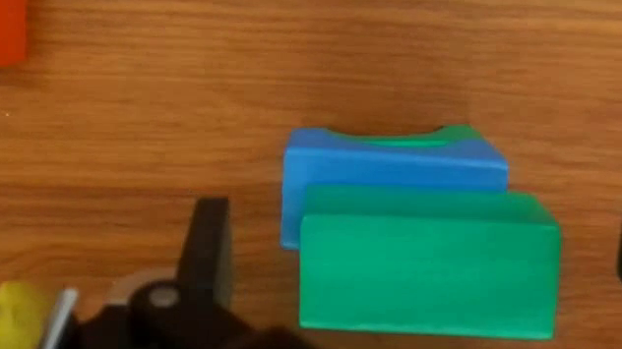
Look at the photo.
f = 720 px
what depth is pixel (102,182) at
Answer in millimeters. About 275 mm
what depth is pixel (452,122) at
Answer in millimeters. About 264 mm
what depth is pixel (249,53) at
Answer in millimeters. About 261 mm
